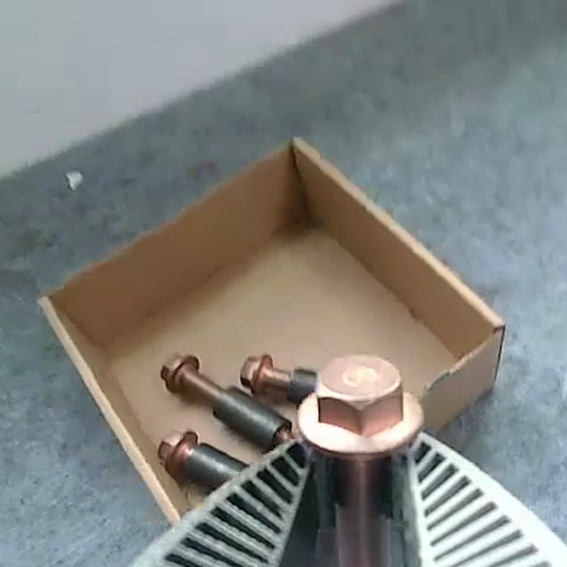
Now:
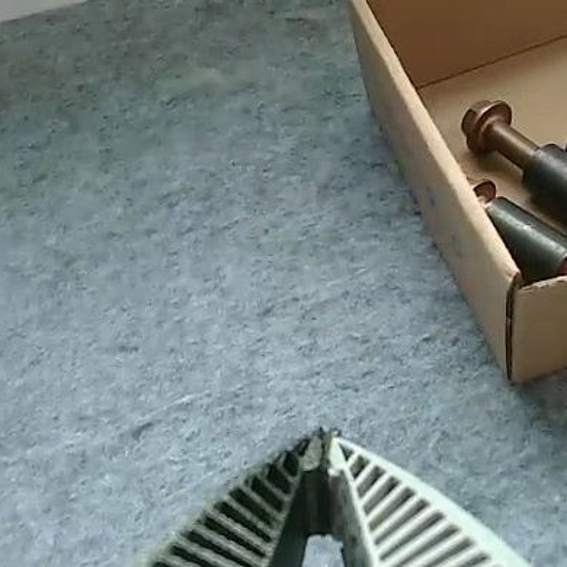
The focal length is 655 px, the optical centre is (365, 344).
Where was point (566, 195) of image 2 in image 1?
[247, 428]
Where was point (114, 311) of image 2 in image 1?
out of view
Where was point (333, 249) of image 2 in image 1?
[82, 506]
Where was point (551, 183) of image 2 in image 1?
[234, 420]
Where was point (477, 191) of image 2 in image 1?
[183, 439]
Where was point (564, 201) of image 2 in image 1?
[248, 431]
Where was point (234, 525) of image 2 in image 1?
on the gripper
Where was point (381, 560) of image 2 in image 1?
on the gripper
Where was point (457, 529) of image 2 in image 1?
on the gripper
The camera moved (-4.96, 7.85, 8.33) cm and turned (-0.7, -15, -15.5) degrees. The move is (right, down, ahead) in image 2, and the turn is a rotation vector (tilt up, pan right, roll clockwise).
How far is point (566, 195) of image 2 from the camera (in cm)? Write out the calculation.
Same point in image 1: (247, 428)
Lens distortion: small
With the camera's turn undone = (247, 428) rotated by (0.7, 15, 15.5) degrees = (401, 408)
Parallax in y = 408 - 195 = 213 px
Pixels from centre = 408 - 344 = 64 px
Depth = (focal length * move down - pixels from centre * move ahead) / parallax = (655 * 7.85 - 64 * 8.33) / 213 = (5141.75 - 533.12) / 213 = 4608.63 / 213 = 21.6 cm
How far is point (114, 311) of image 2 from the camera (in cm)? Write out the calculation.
Same point in image 1: out of view, so can't triangulate
Depth ~ 24.8 cm
